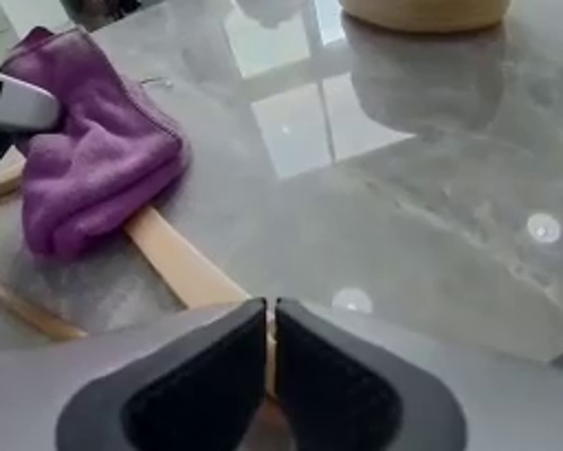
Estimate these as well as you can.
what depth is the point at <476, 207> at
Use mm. 143mm
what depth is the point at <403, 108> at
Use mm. 191mm
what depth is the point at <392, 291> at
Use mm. 133mm
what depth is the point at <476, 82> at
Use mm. 189mm
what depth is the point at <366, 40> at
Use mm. 249mm
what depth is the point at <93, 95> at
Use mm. 170mm
